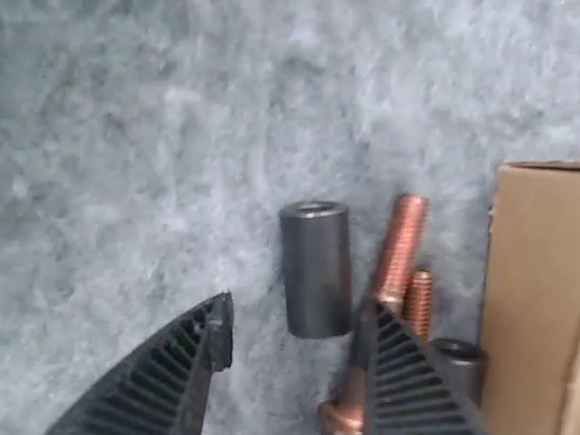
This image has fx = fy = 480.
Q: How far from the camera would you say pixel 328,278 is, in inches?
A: 5.0
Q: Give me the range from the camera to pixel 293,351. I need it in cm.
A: 13.9
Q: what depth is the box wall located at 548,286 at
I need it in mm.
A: 125
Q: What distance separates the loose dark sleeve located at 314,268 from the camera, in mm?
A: 125
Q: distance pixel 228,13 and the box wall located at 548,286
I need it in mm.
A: 107
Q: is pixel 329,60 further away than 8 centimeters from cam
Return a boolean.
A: true
